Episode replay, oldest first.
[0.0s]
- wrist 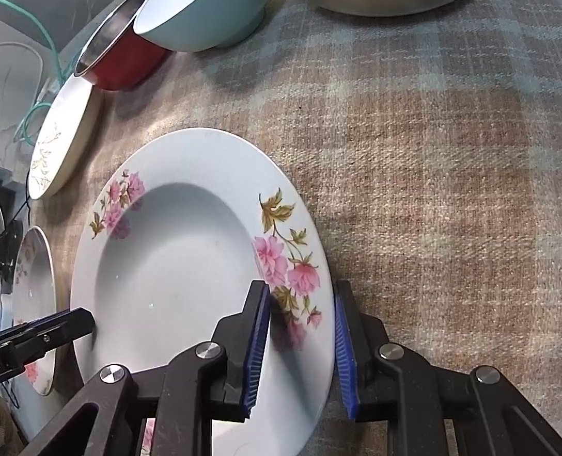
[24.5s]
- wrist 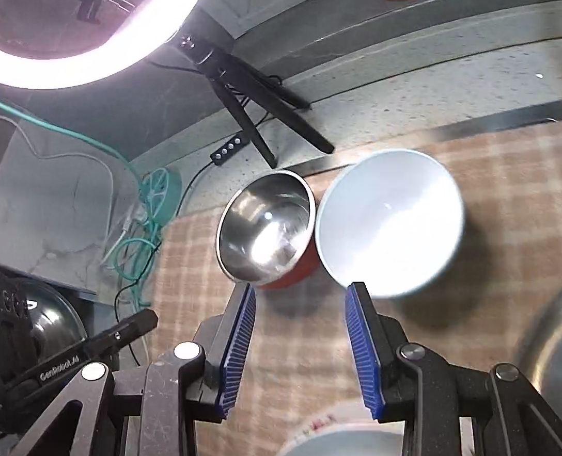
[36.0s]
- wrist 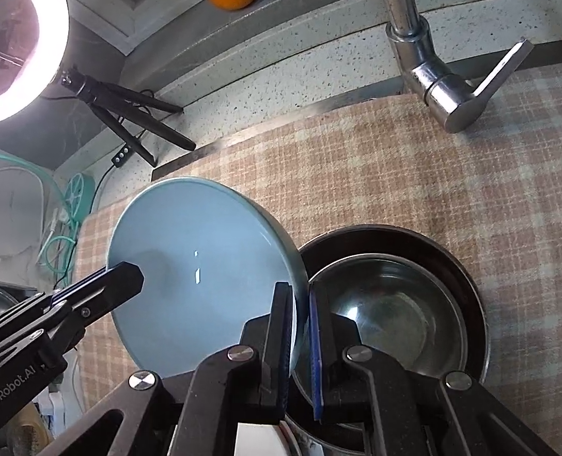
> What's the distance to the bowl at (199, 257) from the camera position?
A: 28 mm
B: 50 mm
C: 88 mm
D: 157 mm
D
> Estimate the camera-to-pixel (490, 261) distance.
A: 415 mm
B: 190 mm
B
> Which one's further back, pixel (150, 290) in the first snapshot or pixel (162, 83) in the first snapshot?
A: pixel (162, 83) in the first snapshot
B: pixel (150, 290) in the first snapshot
A
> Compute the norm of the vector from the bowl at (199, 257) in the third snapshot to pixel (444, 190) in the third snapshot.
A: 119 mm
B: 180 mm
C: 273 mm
B
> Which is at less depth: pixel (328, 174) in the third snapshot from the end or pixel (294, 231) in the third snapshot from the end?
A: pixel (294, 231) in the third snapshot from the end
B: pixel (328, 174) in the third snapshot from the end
A
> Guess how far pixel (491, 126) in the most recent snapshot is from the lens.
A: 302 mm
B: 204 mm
B
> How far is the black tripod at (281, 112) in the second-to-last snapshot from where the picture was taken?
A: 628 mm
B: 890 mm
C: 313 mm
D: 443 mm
C
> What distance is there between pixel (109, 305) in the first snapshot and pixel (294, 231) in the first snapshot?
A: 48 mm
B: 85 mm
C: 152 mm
C
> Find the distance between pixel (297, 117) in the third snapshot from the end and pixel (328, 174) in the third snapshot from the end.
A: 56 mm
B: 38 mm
B
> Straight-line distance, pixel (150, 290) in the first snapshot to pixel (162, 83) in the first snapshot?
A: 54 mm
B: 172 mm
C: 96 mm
B
